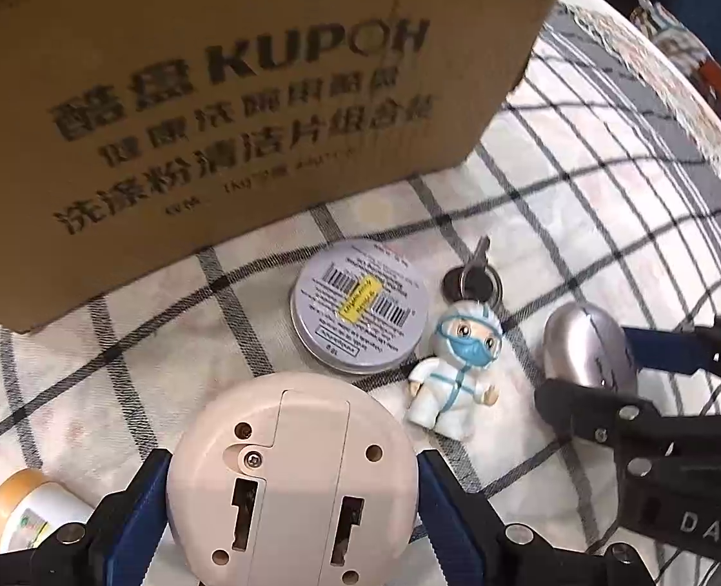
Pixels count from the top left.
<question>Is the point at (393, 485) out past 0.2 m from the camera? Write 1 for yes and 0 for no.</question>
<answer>0</answer>
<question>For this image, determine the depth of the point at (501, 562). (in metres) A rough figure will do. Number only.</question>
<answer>0.07</answer>
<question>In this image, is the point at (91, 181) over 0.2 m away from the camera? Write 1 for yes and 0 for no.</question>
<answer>0</answer>
